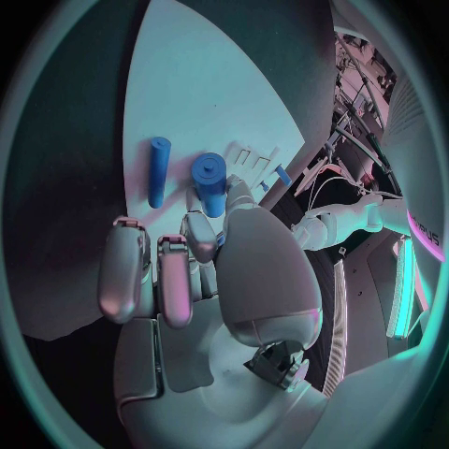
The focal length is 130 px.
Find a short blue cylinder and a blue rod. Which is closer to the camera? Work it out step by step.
Short blue cylinder: at (210, 179), depth ≈ 11.0 cm
Blue rod: at (158, 171), depth ≈ 8.0 cm
Depths: 8.0 < 11.0
Closer to the camera: blue rod
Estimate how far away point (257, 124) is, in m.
0.130
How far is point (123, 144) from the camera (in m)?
0.062
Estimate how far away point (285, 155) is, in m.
0.256
